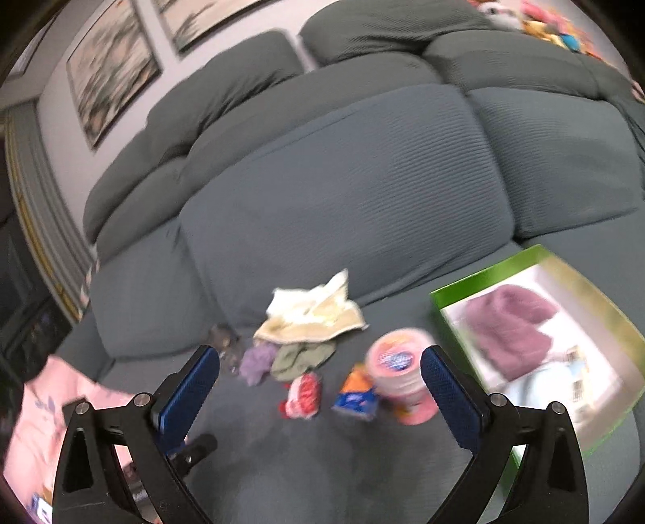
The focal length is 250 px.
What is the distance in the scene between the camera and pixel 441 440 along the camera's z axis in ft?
0.651

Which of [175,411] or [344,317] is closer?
[175,411]

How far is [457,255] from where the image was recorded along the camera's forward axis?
1.301ft

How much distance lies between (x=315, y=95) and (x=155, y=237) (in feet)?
1.774

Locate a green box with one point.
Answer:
[544,335]

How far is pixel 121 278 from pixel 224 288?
1.399ft

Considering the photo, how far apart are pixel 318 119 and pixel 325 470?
1.811 feet

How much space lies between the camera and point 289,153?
40.7 centimetres

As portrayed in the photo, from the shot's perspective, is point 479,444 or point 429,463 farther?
point 429,463

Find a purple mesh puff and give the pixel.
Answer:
(256,363)

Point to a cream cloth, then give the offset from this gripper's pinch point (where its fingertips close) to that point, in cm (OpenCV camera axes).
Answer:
(311, 315), offset (-1.7, 3.0, 29.0)

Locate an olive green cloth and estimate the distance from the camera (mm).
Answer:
[302,357], 374 mm

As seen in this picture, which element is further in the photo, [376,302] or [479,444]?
[376,302]

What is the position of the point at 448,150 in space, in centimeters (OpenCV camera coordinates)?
(21.3, -20.8, 33.8)

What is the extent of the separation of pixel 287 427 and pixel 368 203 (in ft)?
1.177

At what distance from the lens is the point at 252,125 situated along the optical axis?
0.491 metres

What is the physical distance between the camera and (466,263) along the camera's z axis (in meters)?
0.405

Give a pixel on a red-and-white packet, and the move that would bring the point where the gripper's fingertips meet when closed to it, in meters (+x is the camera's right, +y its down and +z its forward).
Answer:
(304, 395), offset (-0.021, 0.116, 0.162)

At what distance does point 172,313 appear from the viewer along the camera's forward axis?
54.6 centimetres

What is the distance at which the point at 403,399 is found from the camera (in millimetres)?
194

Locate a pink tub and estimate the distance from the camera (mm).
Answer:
(399, 375), 187 mm

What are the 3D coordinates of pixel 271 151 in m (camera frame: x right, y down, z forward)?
(-0.091, -0.232, 0.420)

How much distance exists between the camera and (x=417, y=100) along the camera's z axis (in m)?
0.331
